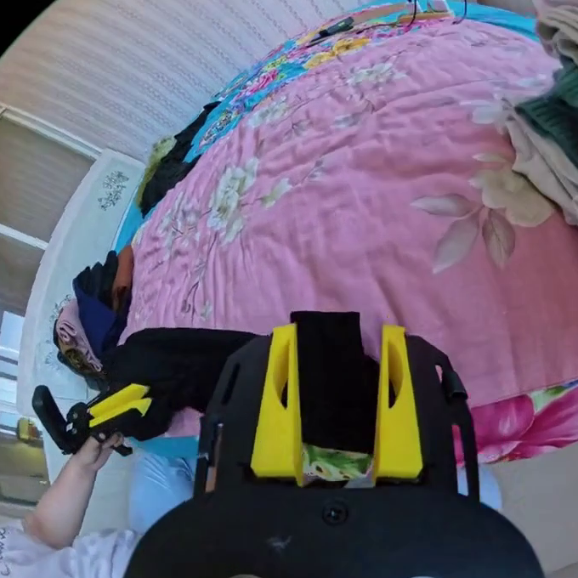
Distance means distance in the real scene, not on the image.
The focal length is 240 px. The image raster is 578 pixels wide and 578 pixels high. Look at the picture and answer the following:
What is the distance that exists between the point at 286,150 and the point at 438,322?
0.38 m

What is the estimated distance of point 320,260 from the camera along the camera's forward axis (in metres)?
0.25

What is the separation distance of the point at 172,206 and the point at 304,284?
65.8 centimetres

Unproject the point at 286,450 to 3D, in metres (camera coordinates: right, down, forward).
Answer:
(-0.003, 0.046, 0.058)

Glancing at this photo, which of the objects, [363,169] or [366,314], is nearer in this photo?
[366,314]

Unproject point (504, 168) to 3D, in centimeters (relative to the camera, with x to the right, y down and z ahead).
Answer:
(19.5, -12.8, 15.3)

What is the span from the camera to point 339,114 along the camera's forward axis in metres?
0.35

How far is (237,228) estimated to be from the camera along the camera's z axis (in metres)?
0.39

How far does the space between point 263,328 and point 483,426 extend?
0.24m

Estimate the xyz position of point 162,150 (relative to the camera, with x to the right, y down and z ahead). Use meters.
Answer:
(-0.744, -0.800, 1.186)

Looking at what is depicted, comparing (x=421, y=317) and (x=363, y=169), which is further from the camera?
(x=363, y=169)

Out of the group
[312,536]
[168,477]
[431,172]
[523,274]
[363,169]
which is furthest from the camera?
[168,477]

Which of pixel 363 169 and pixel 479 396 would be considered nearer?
pixel 479 396

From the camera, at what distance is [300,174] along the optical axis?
328 mm

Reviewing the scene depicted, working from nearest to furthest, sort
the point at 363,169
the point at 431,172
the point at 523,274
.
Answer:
the point at 523,274, the point at 431,172, the point at 363,169

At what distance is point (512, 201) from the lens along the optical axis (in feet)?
0.46

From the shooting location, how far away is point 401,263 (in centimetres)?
18.9

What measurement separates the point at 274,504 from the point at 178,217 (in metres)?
0.72

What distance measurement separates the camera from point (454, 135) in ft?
0.64

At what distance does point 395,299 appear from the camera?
0.18 metres

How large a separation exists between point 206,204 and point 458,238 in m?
0.52

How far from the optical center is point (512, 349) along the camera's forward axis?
11.7 cm

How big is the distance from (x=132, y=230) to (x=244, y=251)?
4.035 feet
